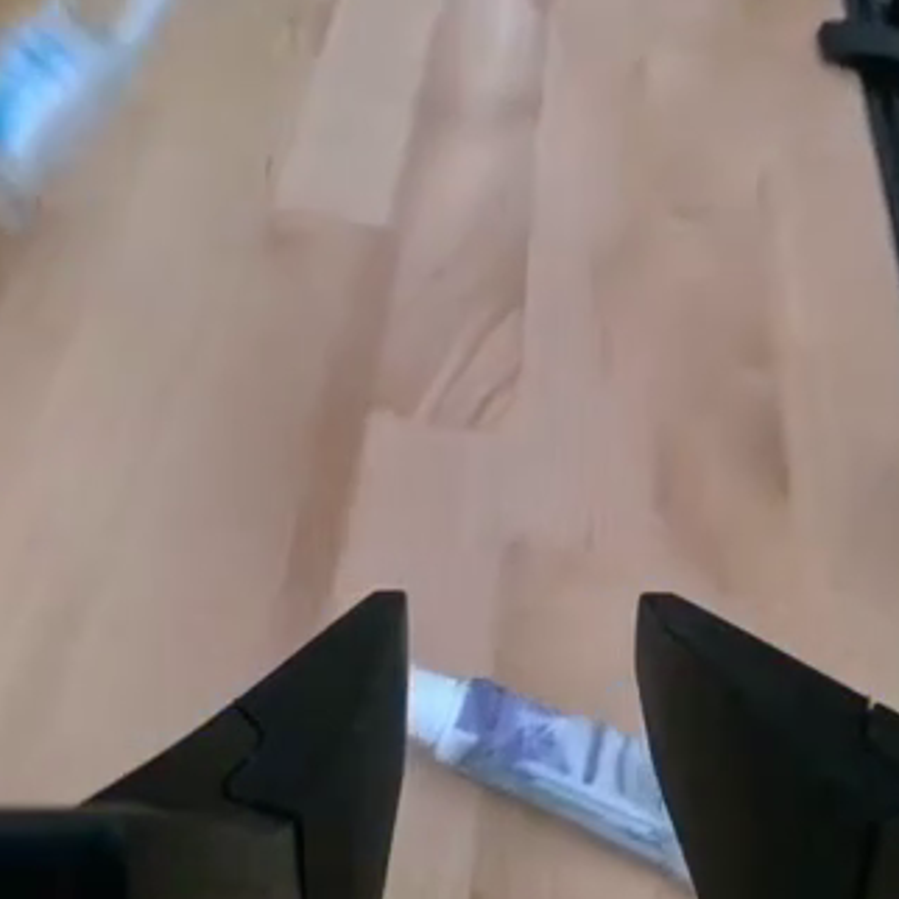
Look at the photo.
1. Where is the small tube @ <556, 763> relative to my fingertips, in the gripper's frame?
Right: 1.6 centimeters, down: 8.1 centimeters and forward: 8.3 centimeters.
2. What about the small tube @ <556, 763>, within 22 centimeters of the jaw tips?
Yes.
